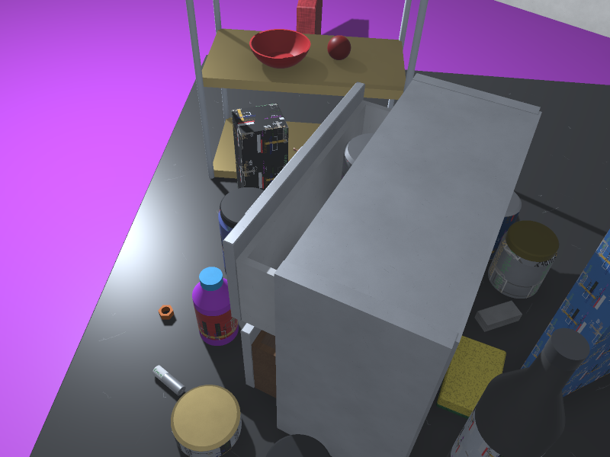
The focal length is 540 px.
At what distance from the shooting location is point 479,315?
0.798 m

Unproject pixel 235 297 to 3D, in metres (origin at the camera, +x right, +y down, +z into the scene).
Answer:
(-0.074, 0.073, 0.573)

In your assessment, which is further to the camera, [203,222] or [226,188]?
[226,188]

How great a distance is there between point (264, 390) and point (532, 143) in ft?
2.543

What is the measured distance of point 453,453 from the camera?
620mm

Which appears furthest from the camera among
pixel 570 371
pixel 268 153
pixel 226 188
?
pixel 226 188

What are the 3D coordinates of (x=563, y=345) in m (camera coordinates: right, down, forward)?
(0.208, 0.095, 0.437)

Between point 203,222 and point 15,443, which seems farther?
point 15,443

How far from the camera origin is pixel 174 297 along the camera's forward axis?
0.825 m

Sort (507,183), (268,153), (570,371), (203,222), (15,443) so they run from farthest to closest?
(15,443) > (203,222) > (268,153) > (507,183) > (570,371)

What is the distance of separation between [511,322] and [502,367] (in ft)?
0.327

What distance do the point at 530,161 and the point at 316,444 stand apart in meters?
0.782

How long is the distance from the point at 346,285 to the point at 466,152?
231 millimetres

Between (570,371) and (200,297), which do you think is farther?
(200,297)

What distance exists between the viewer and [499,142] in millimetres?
600

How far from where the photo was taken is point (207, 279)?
694 millimetres

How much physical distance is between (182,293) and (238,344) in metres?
0.128

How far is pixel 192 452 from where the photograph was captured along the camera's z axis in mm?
642

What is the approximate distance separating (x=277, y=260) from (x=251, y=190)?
200mm

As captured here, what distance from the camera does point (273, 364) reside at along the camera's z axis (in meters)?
0.639

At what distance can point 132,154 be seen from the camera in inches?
85.31

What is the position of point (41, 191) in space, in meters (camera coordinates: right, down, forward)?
(-0.976, -0.137, 2.002)

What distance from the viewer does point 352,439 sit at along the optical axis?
1.993 ft
